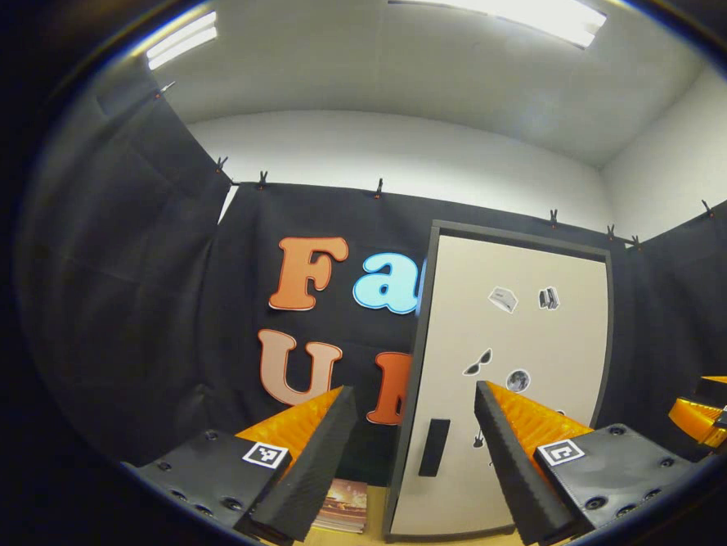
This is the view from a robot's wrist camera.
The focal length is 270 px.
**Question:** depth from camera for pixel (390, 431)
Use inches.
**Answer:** 28.2 inches.

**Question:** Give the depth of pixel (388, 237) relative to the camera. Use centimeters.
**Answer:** 96.0 centimeters.

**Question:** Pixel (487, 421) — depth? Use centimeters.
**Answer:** 10.0 centimeters.

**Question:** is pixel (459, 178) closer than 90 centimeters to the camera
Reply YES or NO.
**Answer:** NO.

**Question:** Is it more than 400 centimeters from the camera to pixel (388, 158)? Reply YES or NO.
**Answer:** NO.

